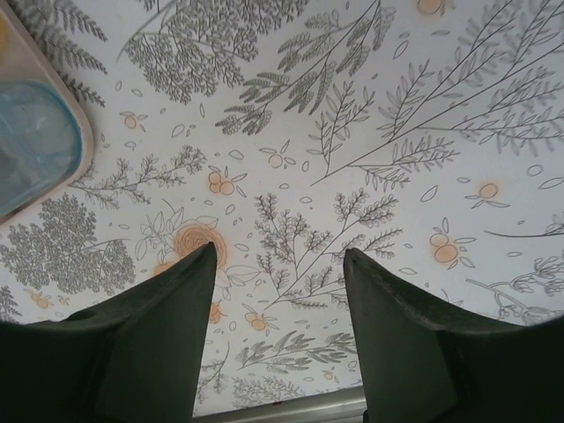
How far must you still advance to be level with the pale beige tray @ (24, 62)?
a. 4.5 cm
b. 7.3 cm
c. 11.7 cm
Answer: c
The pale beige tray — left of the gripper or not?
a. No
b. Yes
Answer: b
